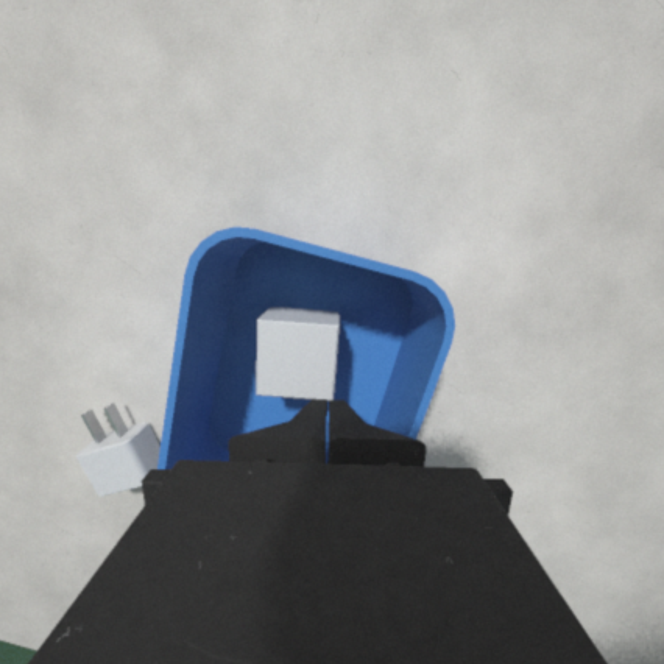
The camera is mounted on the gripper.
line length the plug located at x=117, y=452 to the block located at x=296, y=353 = 10.7 cm
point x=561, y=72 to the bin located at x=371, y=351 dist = 13.8 cm
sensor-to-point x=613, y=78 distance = 14.1 cm
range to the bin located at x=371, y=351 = 16.5 cm
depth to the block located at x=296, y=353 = 13.2 cm
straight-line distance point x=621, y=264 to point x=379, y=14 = 14.9 cm
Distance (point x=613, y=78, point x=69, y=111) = 22.5 cm
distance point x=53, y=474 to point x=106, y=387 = 6.8 cm
